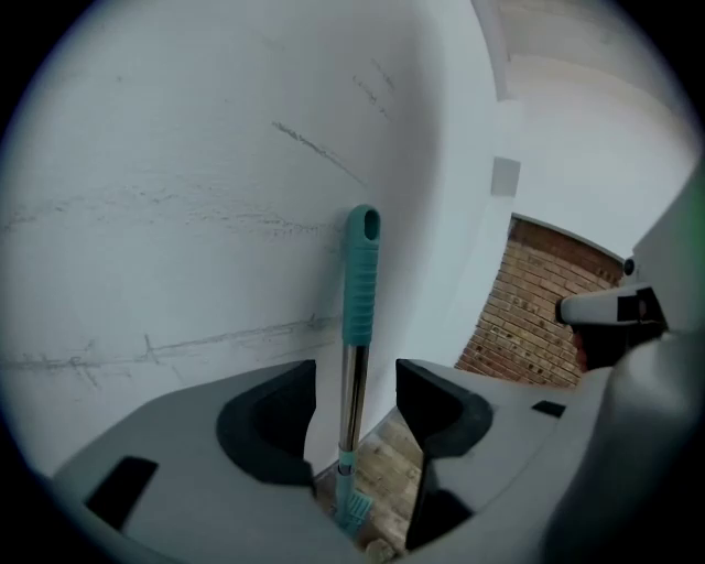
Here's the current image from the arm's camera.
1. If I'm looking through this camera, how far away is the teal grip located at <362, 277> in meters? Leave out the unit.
0.107
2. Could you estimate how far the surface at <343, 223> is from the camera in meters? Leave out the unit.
0.108
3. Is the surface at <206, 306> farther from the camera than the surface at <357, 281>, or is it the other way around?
surface at <357, 281>
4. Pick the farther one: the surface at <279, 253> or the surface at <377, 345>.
surface at <377, 345>
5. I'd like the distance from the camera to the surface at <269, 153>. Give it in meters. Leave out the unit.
0.060
